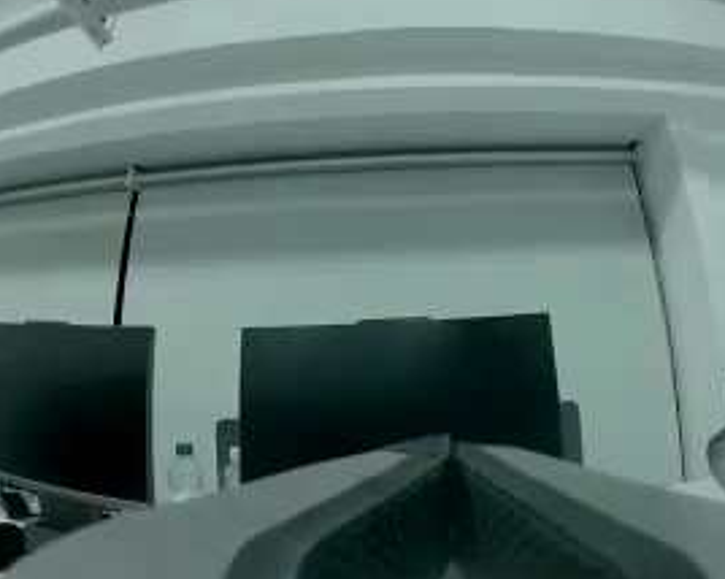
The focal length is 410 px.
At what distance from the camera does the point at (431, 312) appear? 112.7 cm.
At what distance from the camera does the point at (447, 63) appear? 106.9 cm.
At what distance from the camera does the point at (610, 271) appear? 107.0 cm.
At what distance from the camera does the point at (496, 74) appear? 105.6 cm.
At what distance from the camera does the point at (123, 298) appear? 128.0 cm.
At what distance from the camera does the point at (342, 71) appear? 112.0 cm.
